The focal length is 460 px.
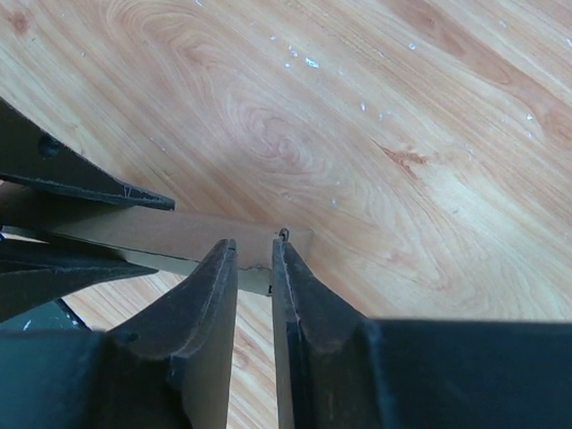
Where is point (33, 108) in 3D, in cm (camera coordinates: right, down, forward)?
(-16.5, -6.9, 28.3)

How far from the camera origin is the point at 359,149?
9.84 inches

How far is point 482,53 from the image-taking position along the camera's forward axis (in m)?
0.238

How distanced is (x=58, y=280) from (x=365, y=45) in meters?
0.192

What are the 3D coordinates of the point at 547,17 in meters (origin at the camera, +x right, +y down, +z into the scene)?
(0.130, -0.099, 0.232)

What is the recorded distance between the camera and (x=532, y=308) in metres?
0.238

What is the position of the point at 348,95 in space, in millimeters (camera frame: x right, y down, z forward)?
(34, -65, 250)

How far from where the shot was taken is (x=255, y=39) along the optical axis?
0.845 feet

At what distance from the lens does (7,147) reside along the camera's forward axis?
0.396ft

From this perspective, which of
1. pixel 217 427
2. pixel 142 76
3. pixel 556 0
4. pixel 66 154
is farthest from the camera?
pixel 142 76

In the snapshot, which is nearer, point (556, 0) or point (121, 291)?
point (556, 0)

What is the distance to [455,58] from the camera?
9.45 inches

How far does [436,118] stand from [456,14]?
0.055 m

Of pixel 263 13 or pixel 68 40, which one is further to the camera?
pixel 68 40

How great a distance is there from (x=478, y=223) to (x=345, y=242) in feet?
0.223

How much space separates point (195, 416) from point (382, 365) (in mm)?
42

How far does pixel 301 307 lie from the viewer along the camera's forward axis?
0.296 feet

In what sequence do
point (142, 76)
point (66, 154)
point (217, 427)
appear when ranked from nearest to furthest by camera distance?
point (217, 427) < point (66, 154) < point (142, 76)

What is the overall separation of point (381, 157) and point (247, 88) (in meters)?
0.085

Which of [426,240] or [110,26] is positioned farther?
[110,26]

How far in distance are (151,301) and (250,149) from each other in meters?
0.110

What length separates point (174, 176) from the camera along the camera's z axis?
26.8 centimetres

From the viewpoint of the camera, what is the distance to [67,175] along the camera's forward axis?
150mm
